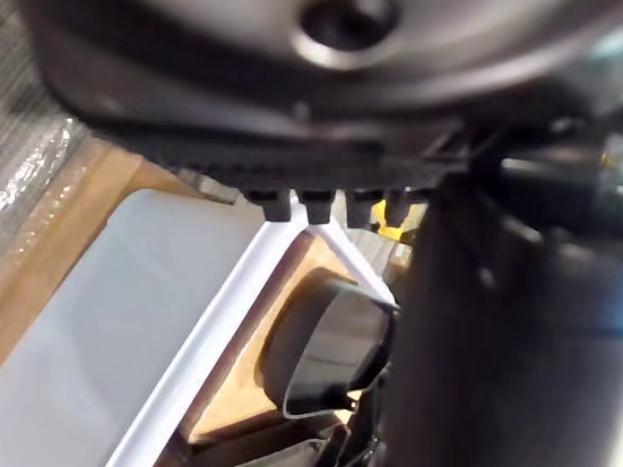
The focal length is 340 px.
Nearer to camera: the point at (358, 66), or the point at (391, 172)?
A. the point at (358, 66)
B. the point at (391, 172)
A
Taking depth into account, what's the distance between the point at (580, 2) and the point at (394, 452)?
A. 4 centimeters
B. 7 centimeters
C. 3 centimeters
B
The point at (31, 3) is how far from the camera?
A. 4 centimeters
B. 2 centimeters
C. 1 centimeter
A
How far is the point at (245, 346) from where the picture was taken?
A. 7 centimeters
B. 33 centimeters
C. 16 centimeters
B
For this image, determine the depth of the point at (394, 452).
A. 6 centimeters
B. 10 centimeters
A
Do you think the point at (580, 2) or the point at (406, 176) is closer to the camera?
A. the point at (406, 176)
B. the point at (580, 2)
B
